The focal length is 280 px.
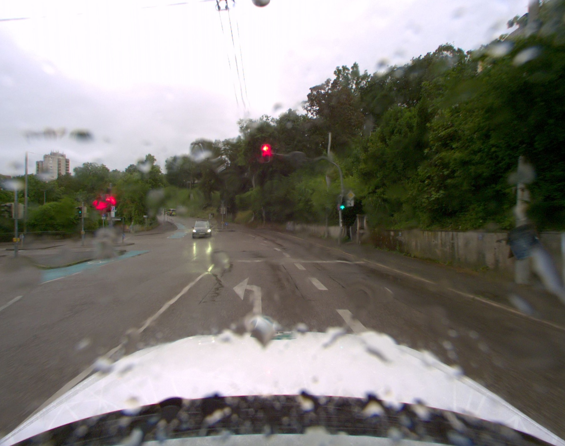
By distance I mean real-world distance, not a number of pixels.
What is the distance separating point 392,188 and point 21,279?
16853 mm

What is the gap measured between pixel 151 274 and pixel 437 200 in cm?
1111

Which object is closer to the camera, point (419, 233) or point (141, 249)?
point (419, 233)

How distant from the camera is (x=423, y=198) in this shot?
12.5m

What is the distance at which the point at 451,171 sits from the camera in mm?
11499

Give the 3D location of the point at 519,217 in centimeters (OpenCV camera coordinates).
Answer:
(613, -13, 752)

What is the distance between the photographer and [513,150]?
290 inches

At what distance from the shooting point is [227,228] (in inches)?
1654

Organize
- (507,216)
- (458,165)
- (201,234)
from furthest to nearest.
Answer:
1. (201,234)
2. (458,165)
3. (507,216)

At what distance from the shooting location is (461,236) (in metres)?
10.1

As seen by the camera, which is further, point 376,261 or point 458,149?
point 376,261

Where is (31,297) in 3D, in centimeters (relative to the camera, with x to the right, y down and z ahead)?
(-580, 170, 610)

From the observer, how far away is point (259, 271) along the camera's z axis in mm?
9108

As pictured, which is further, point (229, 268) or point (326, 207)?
point (326, 207)

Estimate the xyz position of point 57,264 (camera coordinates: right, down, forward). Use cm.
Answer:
(-933, 170, 1100)

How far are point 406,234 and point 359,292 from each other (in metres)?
8.23

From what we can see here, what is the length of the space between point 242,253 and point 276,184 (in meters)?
27.1

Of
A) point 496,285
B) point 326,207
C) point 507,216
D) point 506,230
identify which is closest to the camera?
point 496,285

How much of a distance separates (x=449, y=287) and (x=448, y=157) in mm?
4666

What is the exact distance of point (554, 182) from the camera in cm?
705

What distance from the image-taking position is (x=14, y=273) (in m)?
10.2

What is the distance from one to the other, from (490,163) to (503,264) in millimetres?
3033

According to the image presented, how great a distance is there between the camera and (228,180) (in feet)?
207
